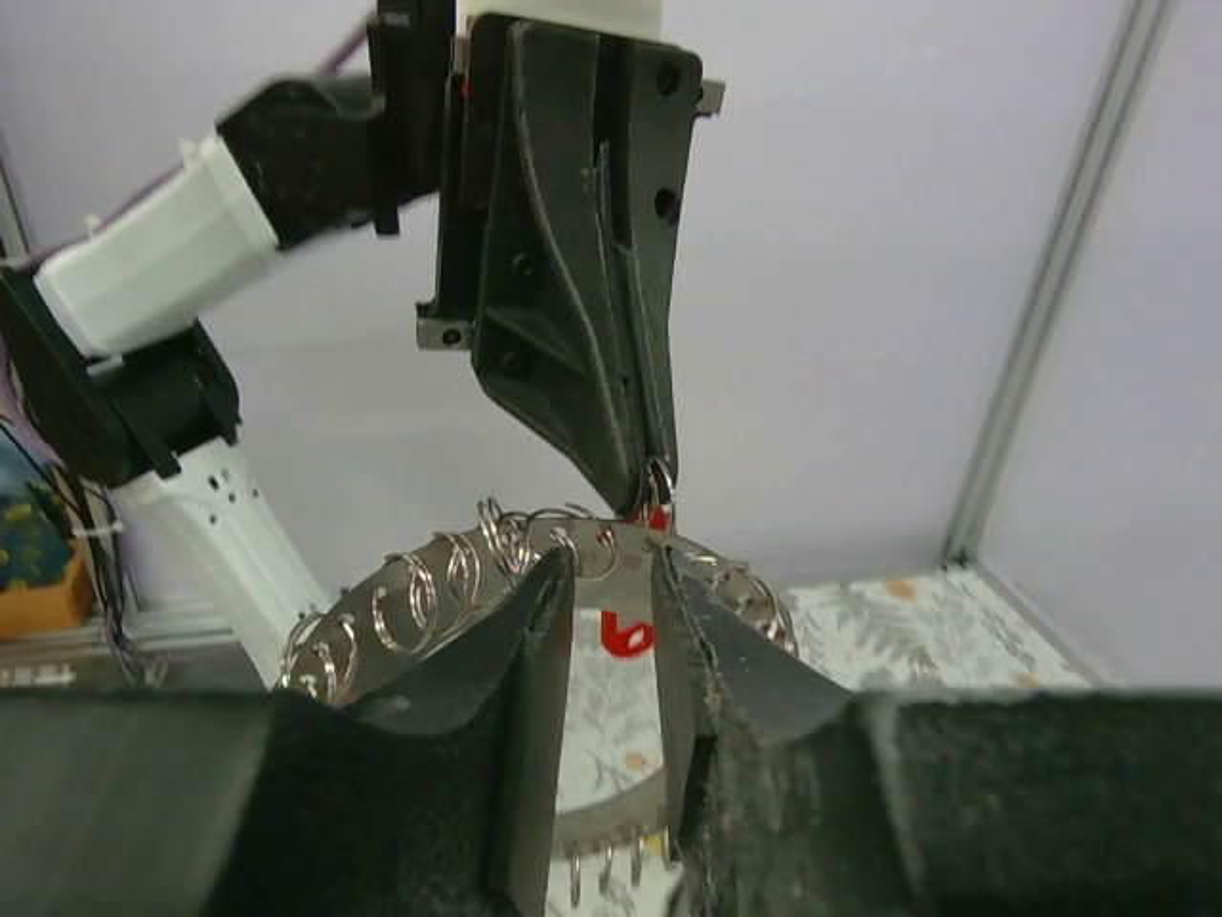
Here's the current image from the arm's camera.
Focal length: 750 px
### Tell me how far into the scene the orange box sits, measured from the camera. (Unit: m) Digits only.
0.738

